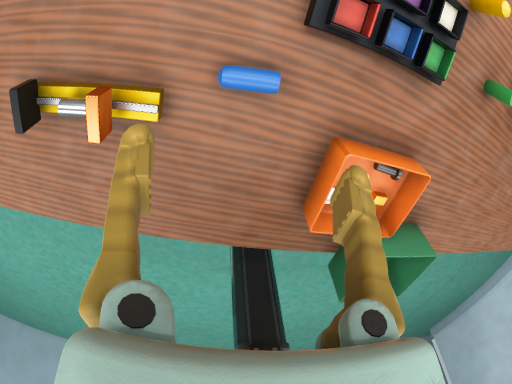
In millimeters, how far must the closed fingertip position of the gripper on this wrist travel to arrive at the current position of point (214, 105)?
176

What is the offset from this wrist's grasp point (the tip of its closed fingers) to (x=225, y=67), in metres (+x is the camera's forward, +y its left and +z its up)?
(0.106, 0.028, 0.114)

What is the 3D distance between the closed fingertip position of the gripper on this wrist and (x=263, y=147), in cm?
19.2

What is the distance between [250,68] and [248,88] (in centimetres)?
2.2

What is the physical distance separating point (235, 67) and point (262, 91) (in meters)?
0.038

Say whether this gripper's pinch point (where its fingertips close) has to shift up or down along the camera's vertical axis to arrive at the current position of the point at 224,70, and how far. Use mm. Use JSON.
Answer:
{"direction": "up", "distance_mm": 110}

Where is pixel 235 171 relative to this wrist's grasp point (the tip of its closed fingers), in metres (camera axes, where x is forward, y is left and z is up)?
(0.205, 0.024, 0.013)

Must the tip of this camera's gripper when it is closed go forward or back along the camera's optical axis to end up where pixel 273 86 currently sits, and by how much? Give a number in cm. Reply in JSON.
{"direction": "forward", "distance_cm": 11.4}

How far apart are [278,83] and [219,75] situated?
0.202 feet

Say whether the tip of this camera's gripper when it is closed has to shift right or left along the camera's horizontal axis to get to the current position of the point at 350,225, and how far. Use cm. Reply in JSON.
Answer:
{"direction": "right", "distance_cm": 4.7}

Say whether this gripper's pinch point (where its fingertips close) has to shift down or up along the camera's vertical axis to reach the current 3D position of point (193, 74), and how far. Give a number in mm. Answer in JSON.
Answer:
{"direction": "up", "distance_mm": 115}

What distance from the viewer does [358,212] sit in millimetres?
107

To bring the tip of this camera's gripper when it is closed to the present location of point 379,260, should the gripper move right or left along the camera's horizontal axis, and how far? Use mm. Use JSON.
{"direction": "right", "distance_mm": 50}

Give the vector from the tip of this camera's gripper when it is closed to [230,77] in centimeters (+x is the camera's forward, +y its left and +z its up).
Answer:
(10.6, 2.3, 10.2)

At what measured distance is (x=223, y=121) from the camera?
295 millimetres

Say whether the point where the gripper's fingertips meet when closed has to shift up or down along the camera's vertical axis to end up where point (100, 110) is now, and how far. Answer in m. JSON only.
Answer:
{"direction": "up", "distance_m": 0.064}

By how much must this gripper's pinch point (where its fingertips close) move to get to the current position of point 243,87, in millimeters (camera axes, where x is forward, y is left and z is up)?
(116, 10, 94)

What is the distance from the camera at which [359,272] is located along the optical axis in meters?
0.086

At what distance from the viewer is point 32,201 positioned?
33.2 cm

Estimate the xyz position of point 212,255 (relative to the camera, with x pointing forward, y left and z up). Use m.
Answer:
(1.600, 0.280, -0.409)
